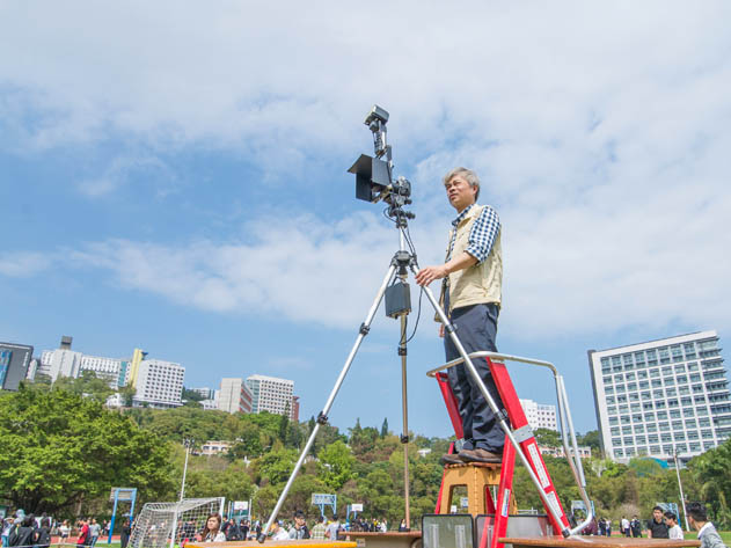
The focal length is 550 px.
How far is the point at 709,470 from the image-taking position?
58301 mm

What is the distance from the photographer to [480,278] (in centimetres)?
428

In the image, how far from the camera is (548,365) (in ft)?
12.4

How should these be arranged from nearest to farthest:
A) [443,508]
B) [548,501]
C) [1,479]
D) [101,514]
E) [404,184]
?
[548,501], [443,508], [404,184], [1,479], [101,514]

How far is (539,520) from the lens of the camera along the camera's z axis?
354cm

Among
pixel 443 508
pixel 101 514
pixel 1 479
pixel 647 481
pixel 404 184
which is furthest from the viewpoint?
pixel 647 481

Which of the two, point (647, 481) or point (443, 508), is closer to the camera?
point (443, 508)

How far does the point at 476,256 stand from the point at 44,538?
2055 cm

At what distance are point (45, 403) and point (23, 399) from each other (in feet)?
8.40

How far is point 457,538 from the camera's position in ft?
10.5

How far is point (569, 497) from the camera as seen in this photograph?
55.0 m

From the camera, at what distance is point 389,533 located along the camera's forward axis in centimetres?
423

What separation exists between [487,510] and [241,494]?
69640 millimetres

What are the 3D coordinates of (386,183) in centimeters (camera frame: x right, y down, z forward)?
(20, -78, 481)

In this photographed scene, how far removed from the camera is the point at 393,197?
16.1 ft

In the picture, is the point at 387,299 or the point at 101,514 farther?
the point at 101,514

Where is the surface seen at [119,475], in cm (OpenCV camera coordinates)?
(-2068, 1717, 4651)

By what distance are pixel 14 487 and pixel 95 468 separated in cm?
556

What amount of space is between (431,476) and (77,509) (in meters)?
41.9

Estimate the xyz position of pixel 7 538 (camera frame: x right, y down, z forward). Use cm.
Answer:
(-1231, 916, 1902)

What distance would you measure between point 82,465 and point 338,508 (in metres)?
33.3

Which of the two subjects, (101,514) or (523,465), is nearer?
(523,465)

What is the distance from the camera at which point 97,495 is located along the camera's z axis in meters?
46.5
